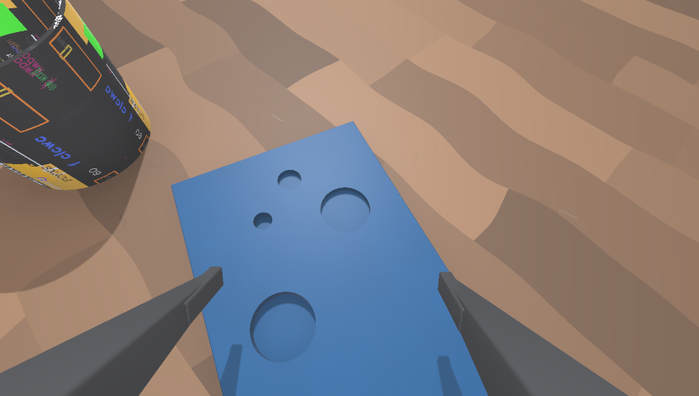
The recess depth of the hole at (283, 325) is 0.7 centimeters.
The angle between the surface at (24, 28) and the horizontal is 88 deg.
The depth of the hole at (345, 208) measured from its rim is 0.4 centimeters.
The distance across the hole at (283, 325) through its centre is 3.4 centimeters.
